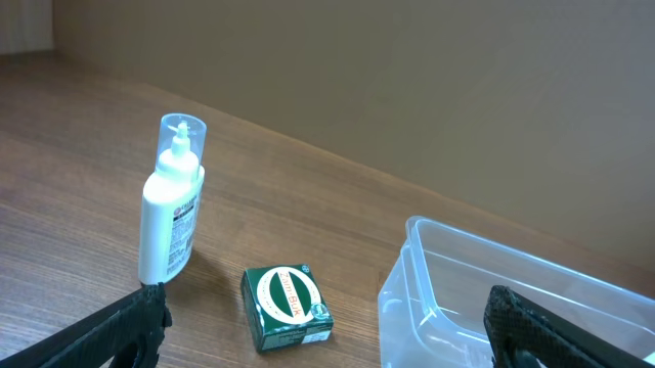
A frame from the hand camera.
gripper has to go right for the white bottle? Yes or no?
No
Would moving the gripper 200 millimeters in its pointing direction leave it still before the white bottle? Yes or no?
No
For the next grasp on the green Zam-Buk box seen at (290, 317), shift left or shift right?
Left for the green Zam-Buk box.
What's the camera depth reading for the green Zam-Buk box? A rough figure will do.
About 259 millimeters.
